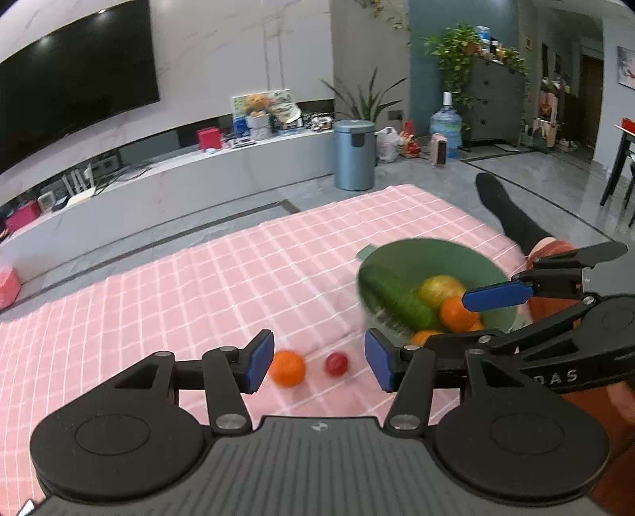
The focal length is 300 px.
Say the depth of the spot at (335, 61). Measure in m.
1.7 metres, roughly.
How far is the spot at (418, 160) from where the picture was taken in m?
2.1 metres or so.
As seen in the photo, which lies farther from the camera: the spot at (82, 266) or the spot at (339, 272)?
That's the spot at (82, 266).
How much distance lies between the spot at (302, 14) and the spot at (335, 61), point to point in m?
Somewhere around 0.4 metres.
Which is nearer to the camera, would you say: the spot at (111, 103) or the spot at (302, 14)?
The spot at (111, 103) is nearer the lens.
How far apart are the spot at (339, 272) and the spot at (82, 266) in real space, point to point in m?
They're about 1.6 metres apart.
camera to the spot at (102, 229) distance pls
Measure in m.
Roughly 1.3 metres.
